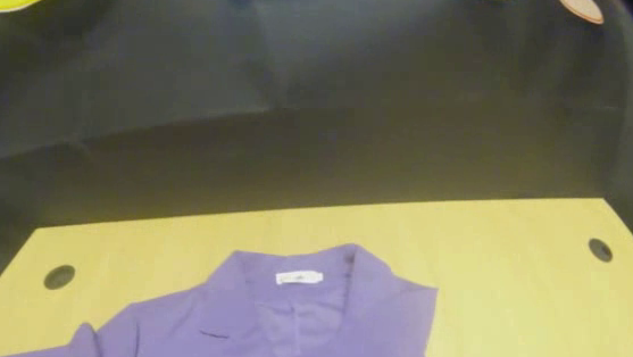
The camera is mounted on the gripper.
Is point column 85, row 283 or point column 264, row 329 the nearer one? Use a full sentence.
Of point column 264, row 329 and point column 85, row 283, the one nearer the lens is point column 264, row 329.
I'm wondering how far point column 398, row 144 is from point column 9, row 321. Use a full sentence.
Point column 9, row 321 and point column 398, row 144 are 0.627 m apart.
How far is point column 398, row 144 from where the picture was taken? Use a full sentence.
The distance between the lens and point column 398, row 144 is 0.528 m.
